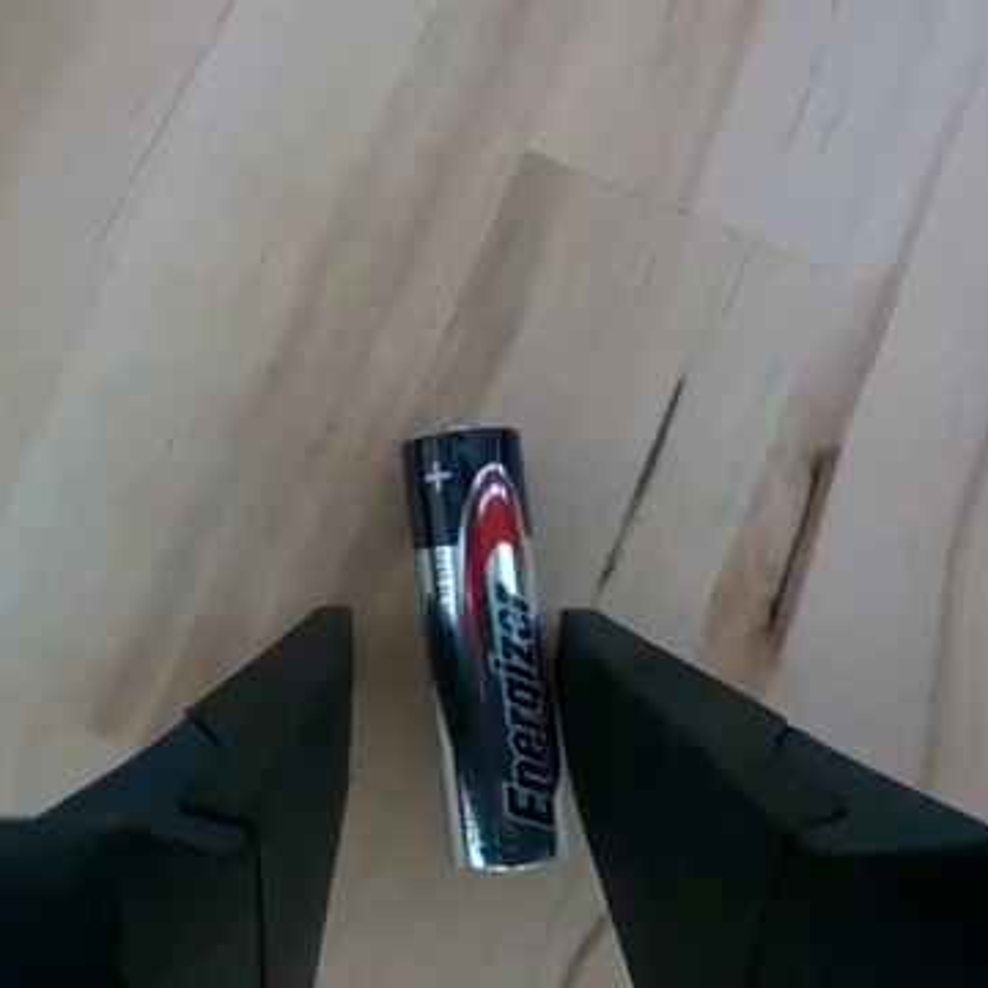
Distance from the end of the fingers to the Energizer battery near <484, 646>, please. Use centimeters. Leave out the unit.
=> 1.1
